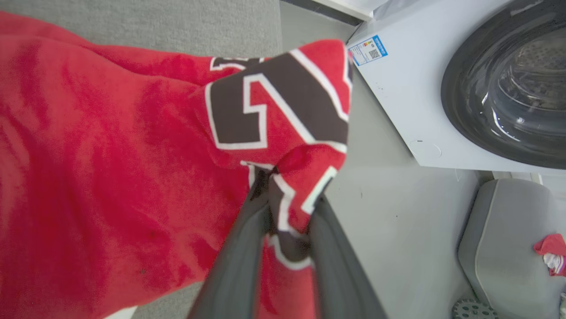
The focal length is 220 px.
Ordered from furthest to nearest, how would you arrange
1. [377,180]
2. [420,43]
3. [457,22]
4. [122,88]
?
[377,180], [420,43], [457,22], [122,88]

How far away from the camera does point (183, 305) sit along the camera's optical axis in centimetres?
15.1

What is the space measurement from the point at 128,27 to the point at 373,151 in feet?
2.454

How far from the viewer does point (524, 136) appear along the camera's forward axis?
501 millimetres

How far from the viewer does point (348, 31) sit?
719 millimetres

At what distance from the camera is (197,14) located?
149 millimetres

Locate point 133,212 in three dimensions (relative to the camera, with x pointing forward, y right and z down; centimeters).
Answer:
(12.2, -8.5, 3.2)

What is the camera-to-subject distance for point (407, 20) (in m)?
0.479

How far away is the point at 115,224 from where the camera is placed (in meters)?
0.118

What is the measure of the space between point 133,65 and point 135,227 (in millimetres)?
94

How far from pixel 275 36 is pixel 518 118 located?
0.649 m

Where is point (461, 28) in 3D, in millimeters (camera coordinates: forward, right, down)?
(414, 359, -256)

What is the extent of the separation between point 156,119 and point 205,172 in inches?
1.59

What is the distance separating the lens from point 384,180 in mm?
764

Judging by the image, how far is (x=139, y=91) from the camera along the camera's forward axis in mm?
120

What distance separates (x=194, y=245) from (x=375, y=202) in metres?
0.717

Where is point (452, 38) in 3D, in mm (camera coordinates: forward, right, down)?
(439, 358, -249)

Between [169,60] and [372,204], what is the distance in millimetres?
741

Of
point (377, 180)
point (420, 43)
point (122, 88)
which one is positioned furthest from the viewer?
point (377, 180)

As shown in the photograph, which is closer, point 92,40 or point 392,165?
point 92,40

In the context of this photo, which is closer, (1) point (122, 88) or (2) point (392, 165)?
(1) point (122, 88)

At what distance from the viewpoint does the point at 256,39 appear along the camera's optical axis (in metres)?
0.177

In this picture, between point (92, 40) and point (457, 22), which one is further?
point (457, 22)
